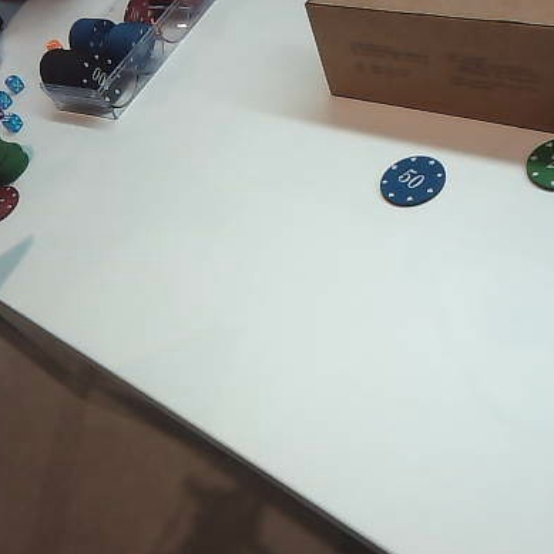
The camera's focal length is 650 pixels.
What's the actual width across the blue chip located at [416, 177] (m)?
Approximately 0.038 m.
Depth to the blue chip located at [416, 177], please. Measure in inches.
About 15.2 in from the camera.
